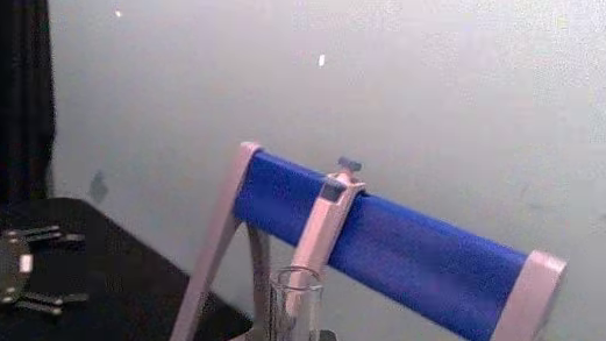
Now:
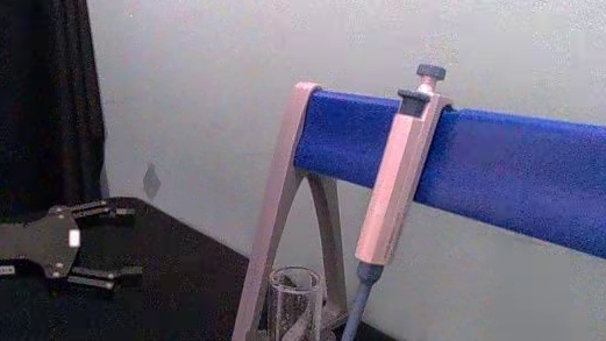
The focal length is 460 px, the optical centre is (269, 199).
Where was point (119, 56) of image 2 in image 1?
[76, 62]
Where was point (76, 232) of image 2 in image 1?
[28, 257]
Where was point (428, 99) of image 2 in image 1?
[345, 188]
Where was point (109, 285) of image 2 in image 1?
[57, 311]
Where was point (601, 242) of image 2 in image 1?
[459, 323]
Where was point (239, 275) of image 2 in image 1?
[179, 295]
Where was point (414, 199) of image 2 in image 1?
[328, 263]
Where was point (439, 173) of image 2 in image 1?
[349, 247]
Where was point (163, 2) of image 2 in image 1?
[124, 23]
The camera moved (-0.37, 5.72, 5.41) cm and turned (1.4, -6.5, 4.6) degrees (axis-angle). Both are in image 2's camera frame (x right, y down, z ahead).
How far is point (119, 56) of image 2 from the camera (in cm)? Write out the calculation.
In image 1: (76, 62)
Lens distortion: small
Without the rotation = (76, 62) rotated by (-1.4, 6.5, -4.6) degrees = (127, 93)
Disparity in y = 93 - 56 = 37 px
Pixels from centre = 93 - 199 = -106 px
Depth = (focal length * move down - pixels from centre * move ahead) / disparity = (460 * 5.72 - (-106) * 5.41) / 37 = (2631.2 - (-573.46)) / 37 = 3204.66 / 37 = 86.6 cm
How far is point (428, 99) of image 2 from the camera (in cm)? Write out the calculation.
In image 1: (345, 188)
Lens distortion: small
Without the rotation = (345, 188) rotated by (-1.4, 6.5, -4.6) degrees = (399, 191)
Disparity in y = 191 - 99 = 92 px
Pixels from centre = 191 - 199 = -8 px
Depth = (focal length * move down - pixels from centre * move ahead) / disparity = (460 * 5.72 - (-8) * 5.41) / 92 = (2631.2 - (-43.28)) / 92 = 2674.48 / 92 = 29.1 cm
